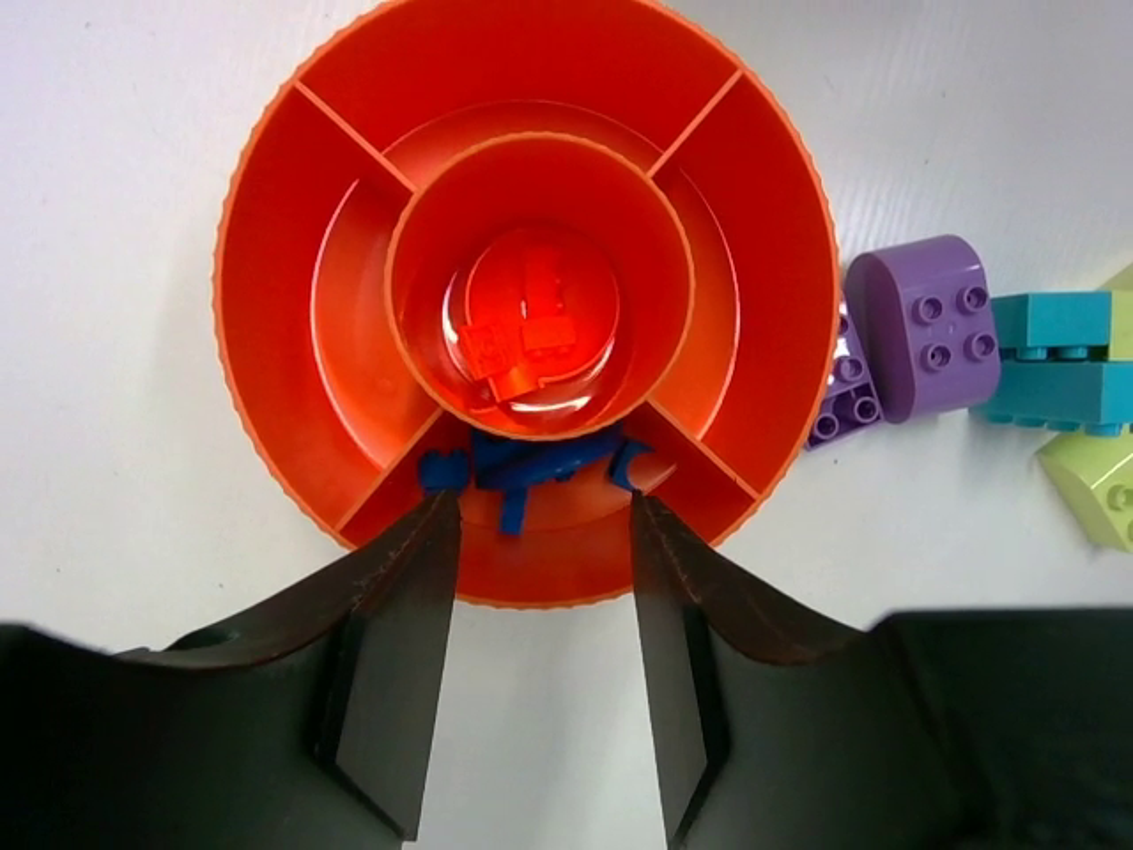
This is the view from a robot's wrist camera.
(1) Report the depth value at the yellow-green brick located at column 1107, row 486. Answer in a sentence.
Solution: Its depth is about 26.2 centimetres.
(2) Which of these two is further from the camera: the orange bowl located at column 266, row 266, the orange brick located at column 531, row 339? Tell me briefly.
Solution: Probably the orange brick.
(3) closer to camera: the purple bricks located at column 919, row 330 or the blue brick located at column 523, row 471? Answer in a sentence.
Solution: It looks like the blue brick is nearer.
